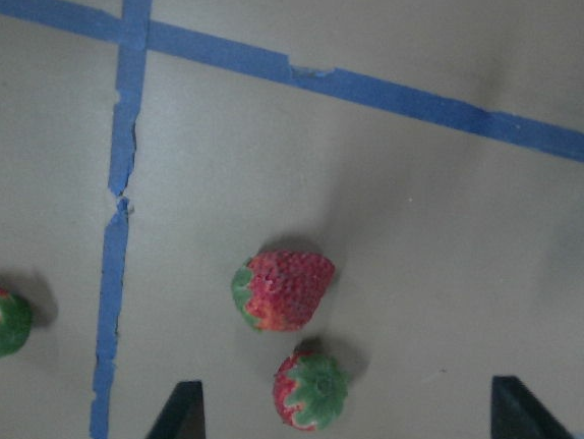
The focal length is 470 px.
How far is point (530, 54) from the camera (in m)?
0.154
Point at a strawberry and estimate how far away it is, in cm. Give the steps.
Location: (279, 288)
Opposite edges: (231, 287), (323, 293)
Apparent span = sqrt((323 - 231)^2 + (293 - 287)^2) = 92 px
True span ≈ 3.5 cm
Distance = focal length * true span / apparent span = 470 * 3.5 / 92 = 17.9 cm
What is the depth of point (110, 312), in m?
0.211
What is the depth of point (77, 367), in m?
0.226
